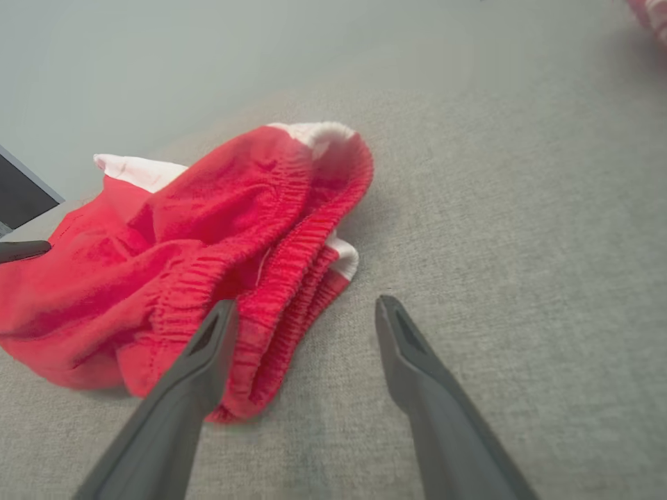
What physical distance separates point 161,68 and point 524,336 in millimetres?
732

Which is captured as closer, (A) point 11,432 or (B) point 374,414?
(B) point 374,414

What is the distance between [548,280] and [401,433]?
68mm

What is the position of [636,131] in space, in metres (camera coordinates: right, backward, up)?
(0.114, -0.139, 0.044)

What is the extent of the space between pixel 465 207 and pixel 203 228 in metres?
0.108

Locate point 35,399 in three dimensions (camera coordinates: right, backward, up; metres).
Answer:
(-0.176, -0.176, -0.088)

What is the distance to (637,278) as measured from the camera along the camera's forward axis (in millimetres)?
106

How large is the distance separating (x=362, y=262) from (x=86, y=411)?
15.4 centimetres

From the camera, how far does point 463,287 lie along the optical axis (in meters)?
0.123

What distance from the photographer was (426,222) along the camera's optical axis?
0.481 ft

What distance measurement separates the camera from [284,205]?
0.136 m

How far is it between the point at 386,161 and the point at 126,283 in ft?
0.449

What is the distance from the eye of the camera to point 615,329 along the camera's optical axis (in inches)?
3.94

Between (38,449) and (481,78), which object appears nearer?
(38,449)

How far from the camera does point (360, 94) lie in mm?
251

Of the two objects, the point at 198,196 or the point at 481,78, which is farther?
the point at 481,78

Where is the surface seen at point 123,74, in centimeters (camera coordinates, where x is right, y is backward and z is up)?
(-39.5, -62.8, 33.0)

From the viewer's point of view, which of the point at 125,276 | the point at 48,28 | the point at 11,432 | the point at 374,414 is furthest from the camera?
the point at 48,28

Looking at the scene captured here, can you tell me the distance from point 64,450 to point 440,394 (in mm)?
179

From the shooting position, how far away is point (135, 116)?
683 mm

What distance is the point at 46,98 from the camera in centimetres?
65.1

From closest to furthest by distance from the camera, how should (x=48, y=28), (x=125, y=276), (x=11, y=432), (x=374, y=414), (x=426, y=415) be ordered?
(x=426, y=415) < (x=374, y=414) < (x=125, y=276) < (x=11, y=432) < (x=48, y=28)

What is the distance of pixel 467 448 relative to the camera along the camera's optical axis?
0.203 ft
